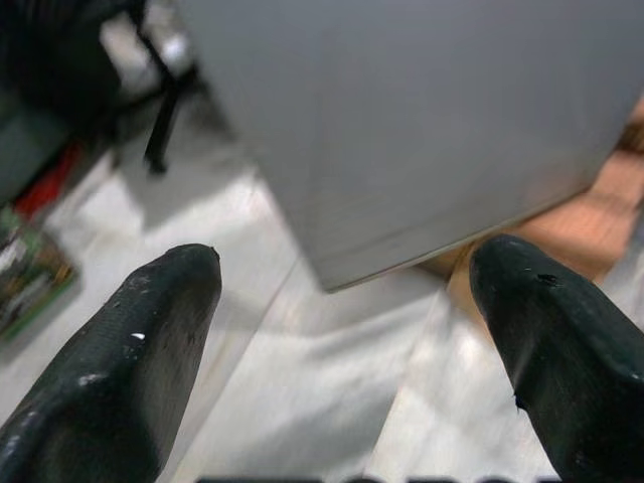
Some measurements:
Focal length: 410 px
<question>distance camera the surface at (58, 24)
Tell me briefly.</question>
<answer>Roughly 80.9 centimeters from the viewpoint.</answer>
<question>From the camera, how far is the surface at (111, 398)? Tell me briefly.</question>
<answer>5.7 centimeters or so.</answer>
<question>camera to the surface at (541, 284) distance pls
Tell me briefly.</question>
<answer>Looks like 7.3 centimeters.</answer>
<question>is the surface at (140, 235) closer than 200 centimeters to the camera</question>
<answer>yes</answer>
